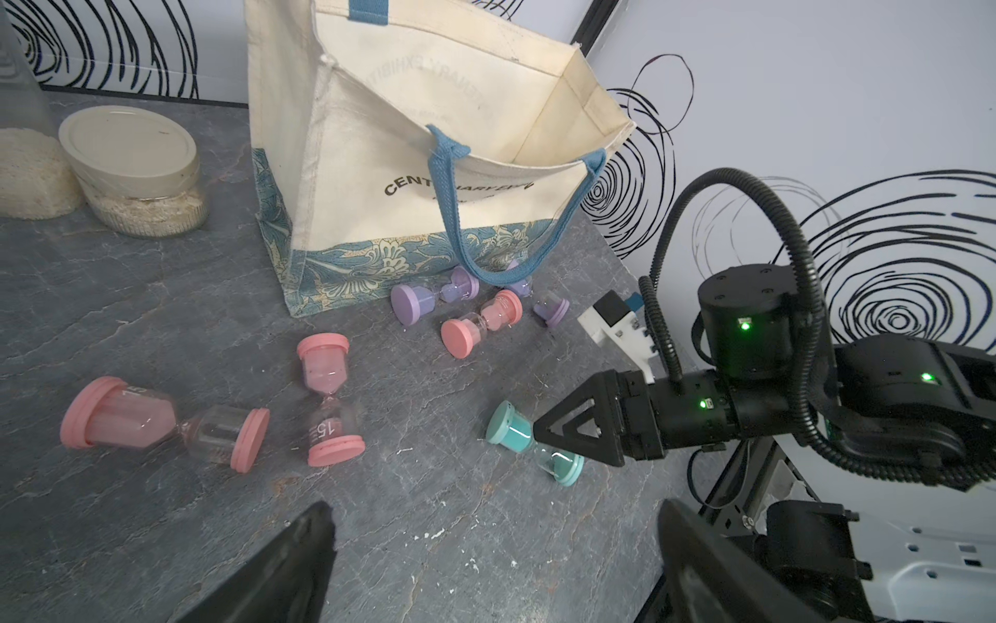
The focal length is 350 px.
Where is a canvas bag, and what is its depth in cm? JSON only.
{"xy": [368, 154], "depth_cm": 25.1}
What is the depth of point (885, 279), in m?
0.476
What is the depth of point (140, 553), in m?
0.225
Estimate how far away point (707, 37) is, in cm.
56.0
